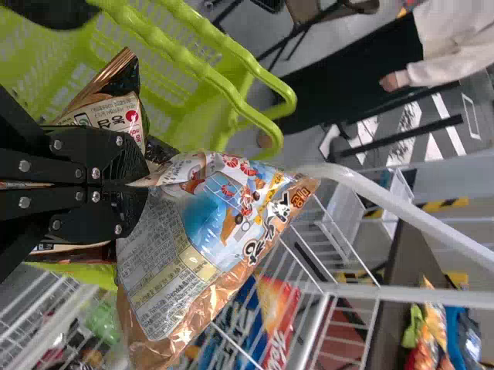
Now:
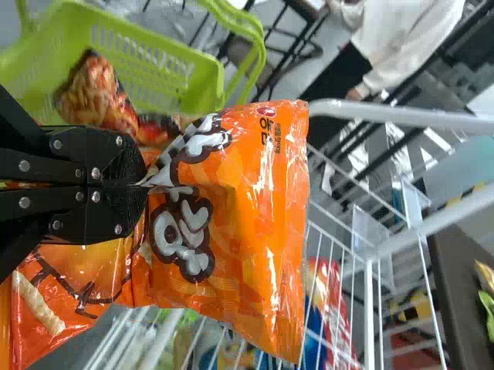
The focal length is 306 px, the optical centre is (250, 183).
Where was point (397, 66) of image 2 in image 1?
[448, 67]
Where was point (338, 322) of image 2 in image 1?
[279, 347]
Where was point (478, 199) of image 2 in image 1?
[443, 299]
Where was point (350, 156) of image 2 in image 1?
[359, 123]
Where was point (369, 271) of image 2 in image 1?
[324, 303]
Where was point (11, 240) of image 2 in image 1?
on the gripper
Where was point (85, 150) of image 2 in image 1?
on the gripper
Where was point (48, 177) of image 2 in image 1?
on the gripper
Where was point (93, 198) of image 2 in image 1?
on the gripper
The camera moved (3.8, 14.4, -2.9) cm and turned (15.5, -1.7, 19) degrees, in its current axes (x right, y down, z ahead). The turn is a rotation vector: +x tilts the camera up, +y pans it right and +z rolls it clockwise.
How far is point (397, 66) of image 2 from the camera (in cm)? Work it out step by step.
Same point in image 1: (448, 67)
Lens distortion: small
Corrected for the turn = (448, 67) rotated by (-15.5, 1.7, -19) degrees = (411, 98)
Shift in y = 98 - 66 = 32 px
Pixels from centre = 98 - 183 = -85 px
Depth = (focal length * move down - pixels from centre * move ahead) / shift = (306 * 14.4 - (-85) * (-2.9)) / 32 = (4406.4 - 246.5) / 32 = 4159.9 / 32 = 130.0 cm
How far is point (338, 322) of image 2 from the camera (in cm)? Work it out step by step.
Same point in image 1: (279, 347)
Lens distortion: small
Corrected for the turn = (279, 347) rotated by (-15.5, 1.7, -19) degrees = (374, 449)
Shift in y = 449 - 322 = 127 px
Pixels from centre = 449 - 183 = 266 px
Depth = (focal length * move down - pixels from centre * move ahead) / shift = (306 * 14.4 - 266 * (-2.9)) / 127 = (4406.4 - (-771.4)) / 127 = 5177.8 / 127 = 40.8 cm
